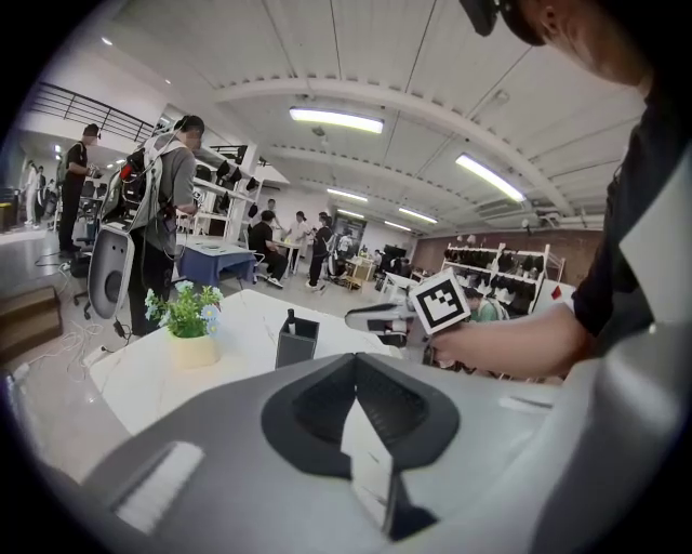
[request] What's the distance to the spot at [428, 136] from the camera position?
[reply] 69.4 in
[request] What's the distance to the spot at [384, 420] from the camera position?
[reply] 2.8 in
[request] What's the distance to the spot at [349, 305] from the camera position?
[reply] 118.5 in
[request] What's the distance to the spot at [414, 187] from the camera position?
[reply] 130.7 in
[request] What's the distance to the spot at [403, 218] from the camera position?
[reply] 178.1 in
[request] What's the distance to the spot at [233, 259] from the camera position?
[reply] 64.1 in
